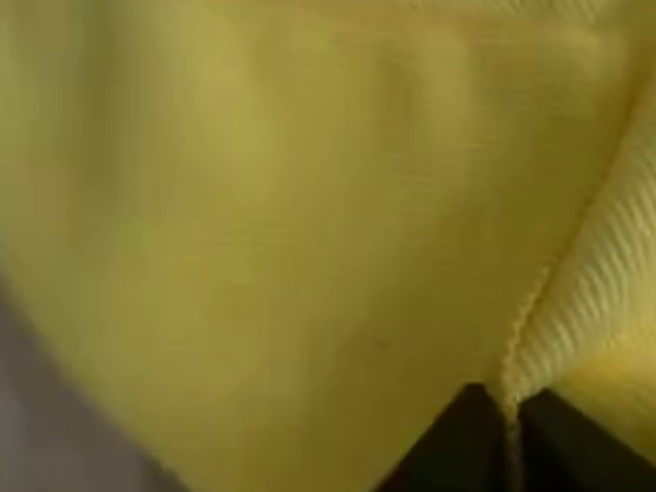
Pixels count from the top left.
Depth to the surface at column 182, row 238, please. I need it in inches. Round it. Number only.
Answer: 5
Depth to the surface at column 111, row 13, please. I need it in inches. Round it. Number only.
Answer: 5
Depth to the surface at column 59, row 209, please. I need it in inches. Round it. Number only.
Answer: 5
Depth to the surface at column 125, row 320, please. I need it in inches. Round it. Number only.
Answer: 5
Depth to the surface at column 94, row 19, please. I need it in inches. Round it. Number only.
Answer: 5
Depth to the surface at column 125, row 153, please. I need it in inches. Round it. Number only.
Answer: 5
